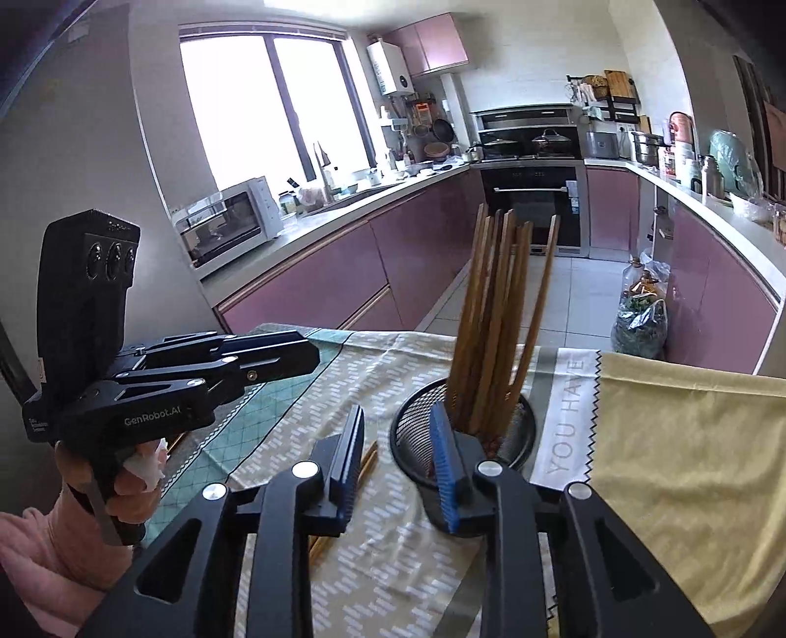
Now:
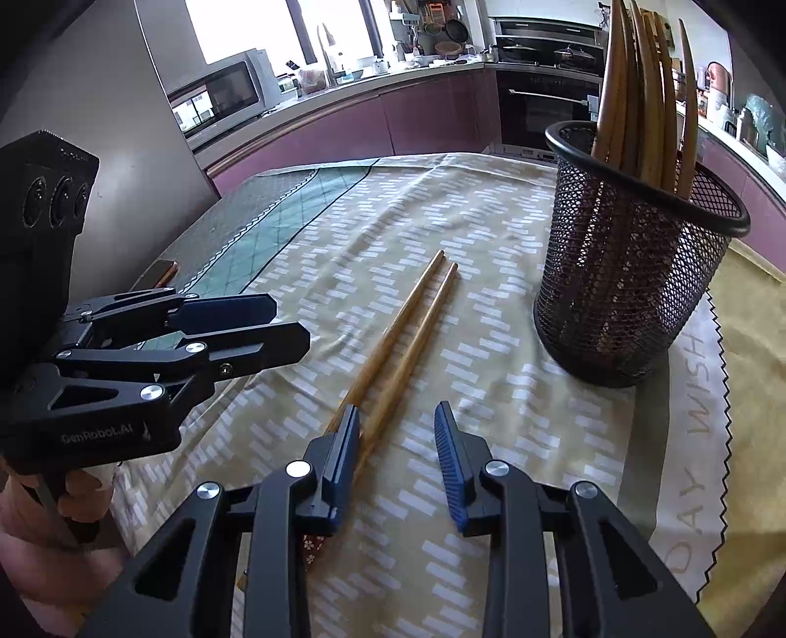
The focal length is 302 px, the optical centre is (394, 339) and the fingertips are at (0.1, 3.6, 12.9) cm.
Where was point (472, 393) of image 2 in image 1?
[376, 536]
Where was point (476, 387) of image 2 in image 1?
[379, 533]
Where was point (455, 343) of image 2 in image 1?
[372, 507]
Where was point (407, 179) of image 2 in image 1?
[366, 362]
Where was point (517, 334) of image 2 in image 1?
[408, 503]
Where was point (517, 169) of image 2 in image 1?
[450, 348]
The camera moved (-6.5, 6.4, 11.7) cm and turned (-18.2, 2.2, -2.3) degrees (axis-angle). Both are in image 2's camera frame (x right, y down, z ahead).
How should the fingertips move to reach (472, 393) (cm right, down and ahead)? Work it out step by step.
Match in image 1: (376, 536)
Lens distortion: too large to triangulate
Depth by eye ≈ 13.3 cm
Right of the camera ≈ 3.6 cm
Down from the camera ≈ 2.5 cm
From the fingertips = (right, down, depth) - fingertips = (3.6, 2.5, 13.3) - (0.1, 3.6, 12.9) = (3.5, -1.1, 0.4) cm
Between the fingers? maybe
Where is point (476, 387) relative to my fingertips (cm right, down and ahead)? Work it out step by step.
Match in image 1: (379, 533)
Lens distortion: too large to triangulate
Depth by eye ≈ 13.4 cm
Right of the camera ≈ 3.8 cm
Down from the camera ≈ 2.2 cm
From the fingertips = (right, down, depth) - fingertips = (3.8, 2.2, 13.4) - (0.1, 3.6, 12.9) = (3.7, -1.4, 0.5) cm
Between the fingers? maybe
